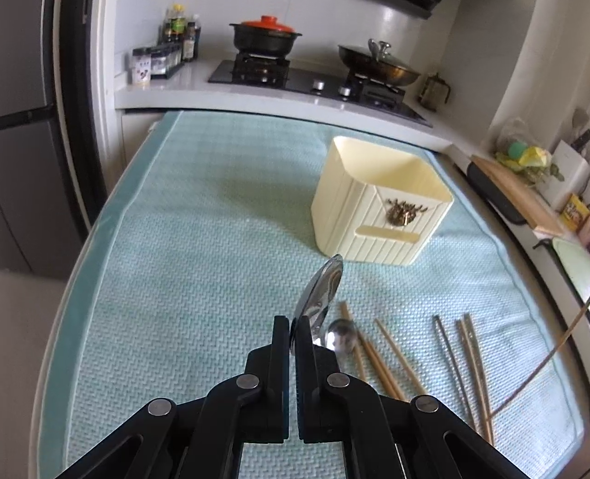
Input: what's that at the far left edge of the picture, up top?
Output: it's a dark grey fridge, or a tall cabinet that looks like one.
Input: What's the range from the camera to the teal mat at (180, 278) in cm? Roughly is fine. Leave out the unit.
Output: 31
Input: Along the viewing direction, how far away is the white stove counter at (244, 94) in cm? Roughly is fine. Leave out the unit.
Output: 66
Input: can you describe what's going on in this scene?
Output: a black gripper is reaching over a table covered with a pale teal cloth, with a cream ribbed container, spoons and several thin wooden sticks on it. behind the table is a kitchen counter with pots on a black stove and some bottles and jars. more kitchen stuff is lined up along the counter on the right.
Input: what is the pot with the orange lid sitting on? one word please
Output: stove
